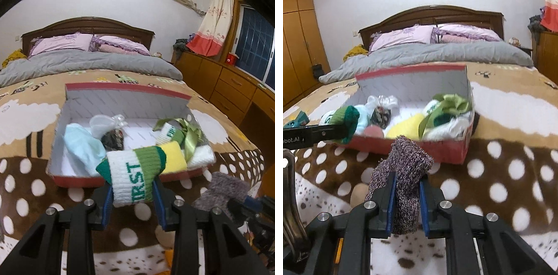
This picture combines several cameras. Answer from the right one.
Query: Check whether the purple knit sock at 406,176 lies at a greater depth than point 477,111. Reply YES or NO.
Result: NO
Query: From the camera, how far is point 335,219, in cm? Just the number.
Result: 6.3
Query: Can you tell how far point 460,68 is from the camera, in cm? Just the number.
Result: 26.3
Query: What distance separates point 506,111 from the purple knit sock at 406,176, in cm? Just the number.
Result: 30.7
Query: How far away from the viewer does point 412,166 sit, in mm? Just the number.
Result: 110
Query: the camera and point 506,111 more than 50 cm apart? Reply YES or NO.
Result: NO
